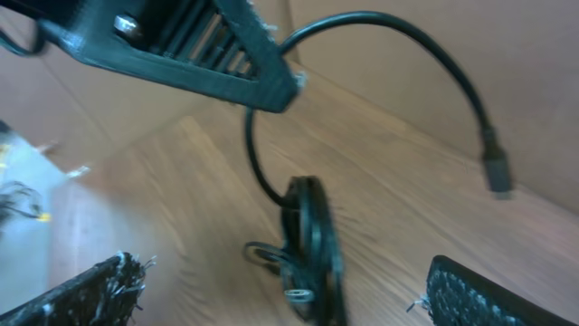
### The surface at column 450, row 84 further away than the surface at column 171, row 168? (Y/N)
N

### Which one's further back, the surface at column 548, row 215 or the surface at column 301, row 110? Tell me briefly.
Probably the surface at column 301, row 110.

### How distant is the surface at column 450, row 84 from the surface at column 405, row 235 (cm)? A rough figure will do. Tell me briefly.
Just about 28 cm.

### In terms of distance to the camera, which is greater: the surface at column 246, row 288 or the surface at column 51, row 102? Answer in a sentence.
It would be the surface at column 51, row 102.

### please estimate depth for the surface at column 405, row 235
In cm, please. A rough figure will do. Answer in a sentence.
That's 48 cm.

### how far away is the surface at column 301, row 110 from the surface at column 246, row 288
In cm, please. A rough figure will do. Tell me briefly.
Close to 47 cm.

